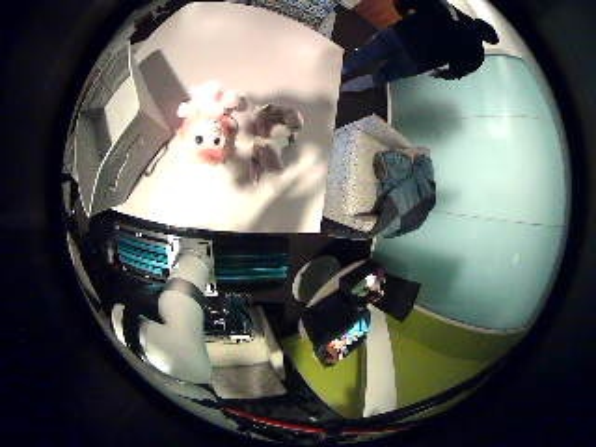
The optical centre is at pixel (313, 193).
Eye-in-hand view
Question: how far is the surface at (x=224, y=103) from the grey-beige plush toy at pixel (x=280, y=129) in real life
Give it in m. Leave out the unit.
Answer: 0.137

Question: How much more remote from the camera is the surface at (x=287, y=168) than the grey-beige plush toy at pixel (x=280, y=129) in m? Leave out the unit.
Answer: 0.096

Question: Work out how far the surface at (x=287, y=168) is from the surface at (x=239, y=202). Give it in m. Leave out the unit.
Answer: 0.156

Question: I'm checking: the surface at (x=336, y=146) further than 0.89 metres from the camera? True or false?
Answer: True.

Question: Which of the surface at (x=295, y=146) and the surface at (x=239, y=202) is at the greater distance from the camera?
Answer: surface at (x=295, y=146)

